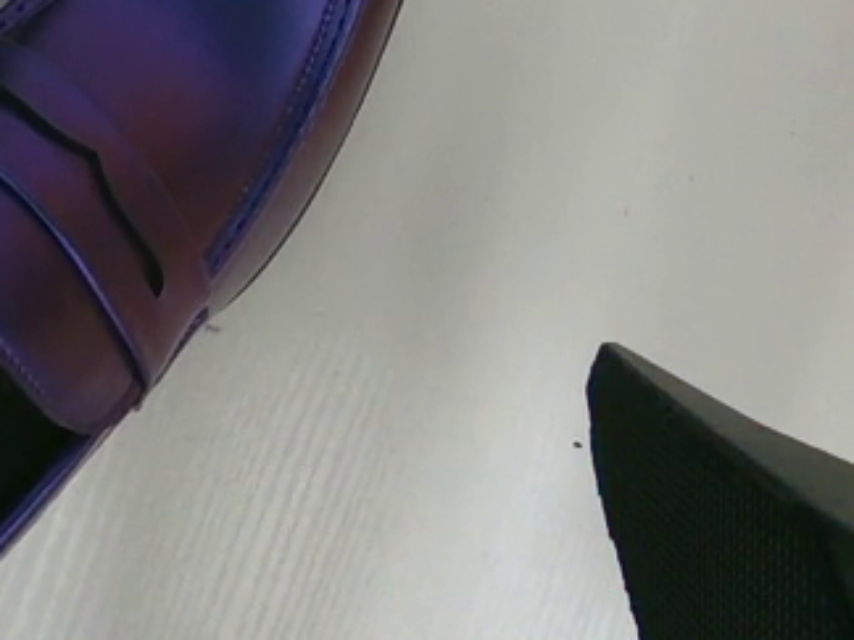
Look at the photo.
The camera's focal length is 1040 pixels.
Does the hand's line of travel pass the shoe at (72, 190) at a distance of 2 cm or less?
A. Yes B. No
B.
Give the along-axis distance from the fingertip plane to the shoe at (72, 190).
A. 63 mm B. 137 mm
A.
